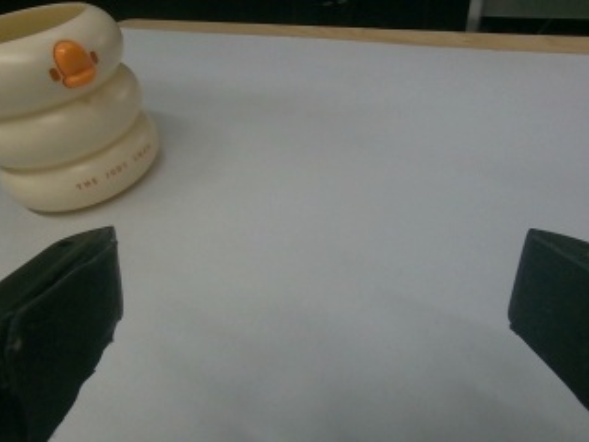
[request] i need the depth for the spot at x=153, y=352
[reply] The camera is 0.164 m from the spot at x=153, y=352.
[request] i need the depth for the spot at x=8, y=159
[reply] The camera is 0.209 m from the spot at x=8, y=159.
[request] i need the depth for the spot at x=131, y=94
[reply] The camera is 0.232 m from the spot at x=131, y=94.
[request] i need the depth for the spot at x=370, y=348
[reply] The camera is 0.156 m from the spot at x=370, y=348.
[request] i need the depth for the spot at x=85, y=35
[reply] The camera is 0.197 m from the spot at x=85, y=35.
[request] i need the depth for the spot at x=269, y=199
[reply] The camera is 0.230 m from the spot at x=269, y=199.
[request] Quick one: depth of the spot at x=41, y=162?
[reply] About 0.212 m from the camera.
